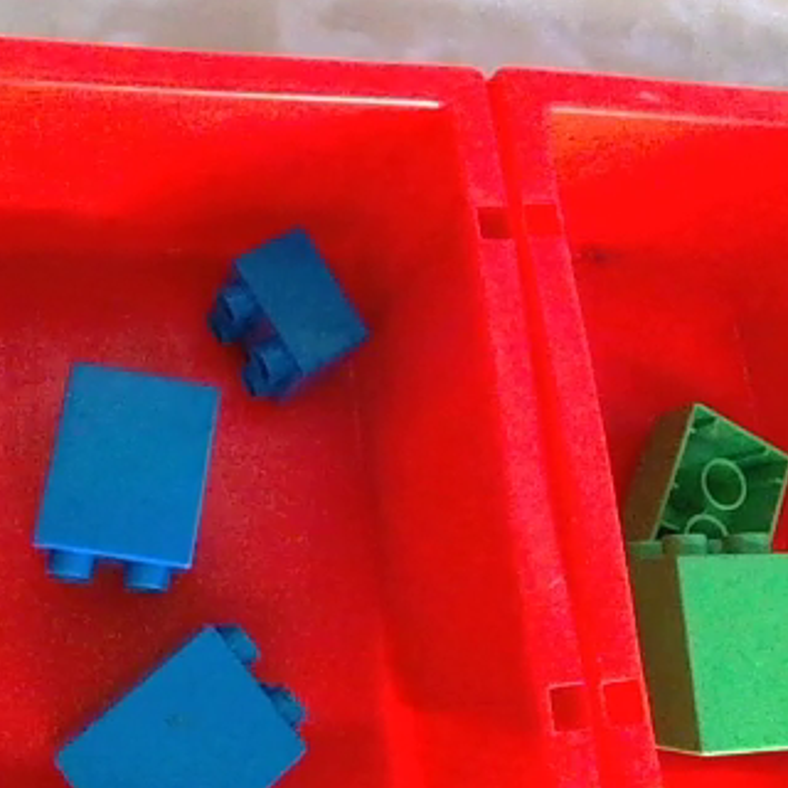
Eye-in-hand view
Direction to move the gripper sideways, toward the green brick at x=725, y=624: right.
Best lateral move for the gripper to line up with the green lego at x=710, y=478: right.
Measured from the gripper's fingertips, the farther of the red tray at x=52, y=208 and the blue brick at x=200, y=737 is the red tray.
The answer for where the blue brick at x=200, y=737 is vertically in the image relative to the green lego at x=710, y=478 is down.
